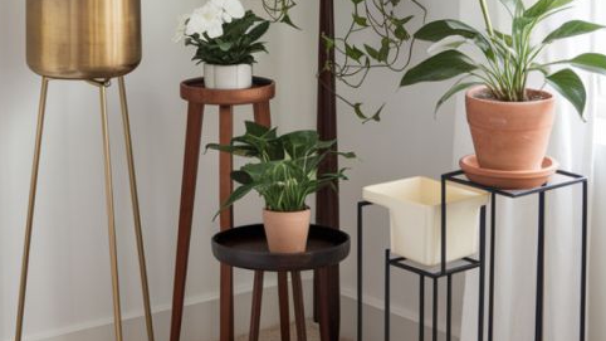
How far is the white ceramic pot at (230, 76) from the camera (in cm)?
293.8
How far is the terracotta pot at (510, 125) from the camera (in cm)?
234.8
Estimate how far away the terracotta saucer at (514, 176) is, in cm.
236.7
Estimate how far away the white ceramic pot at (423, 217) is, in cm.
249.2
